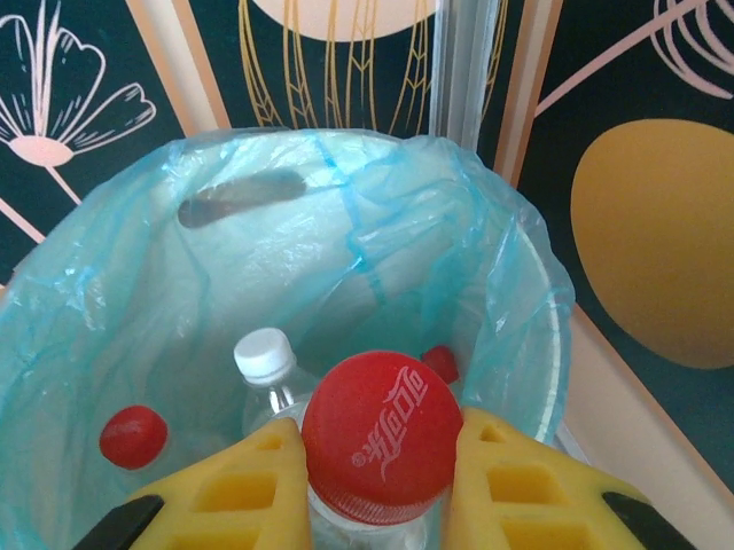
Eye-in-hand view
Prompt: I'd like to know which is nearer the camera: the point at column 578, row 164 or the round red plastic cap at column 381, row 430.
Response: the round red plastic cap at column 381, row 430

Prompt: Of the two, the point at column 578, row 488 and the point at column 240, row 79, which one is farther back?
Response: the point at column 240, row 79

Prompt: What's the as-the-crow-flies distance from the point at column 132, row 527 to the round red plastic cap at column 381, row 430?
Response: about 0.039 metres

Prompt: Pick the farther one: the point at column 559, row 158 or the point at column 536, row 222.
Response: the point at column 559, row 158

